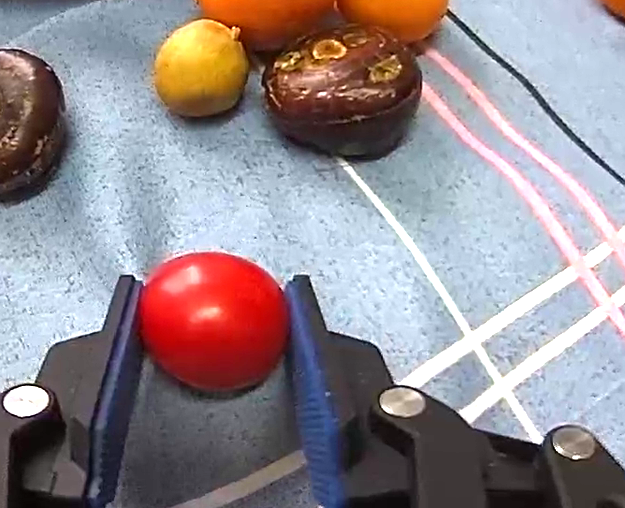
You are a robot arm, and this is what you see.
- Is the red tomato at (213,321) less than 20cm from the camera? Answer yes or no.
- yes
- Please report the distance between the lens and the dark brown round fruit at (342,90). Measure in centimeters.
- approx. 13.7cm
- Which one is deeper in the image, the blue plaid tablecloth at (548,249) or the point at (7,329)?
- the blue plaid tablecloth at (548,249)
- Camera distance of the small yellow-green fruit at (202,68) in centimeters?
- approx. 13.9cm
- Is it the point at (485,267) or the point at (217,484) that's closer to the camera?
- the point at (217,484)
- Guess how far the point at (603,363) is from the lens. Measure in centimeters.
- approx. 12.8cm
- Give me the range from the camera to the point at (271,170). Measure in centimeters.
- approx. 14.7cm
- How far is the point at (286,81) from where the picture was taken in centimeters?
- approx. 14.2cm
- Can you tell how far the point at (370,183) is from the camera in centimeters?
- approx. 14.8cm
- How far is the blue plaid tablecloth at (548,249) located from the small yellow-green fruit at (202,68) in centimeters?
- approx. 10.2cm
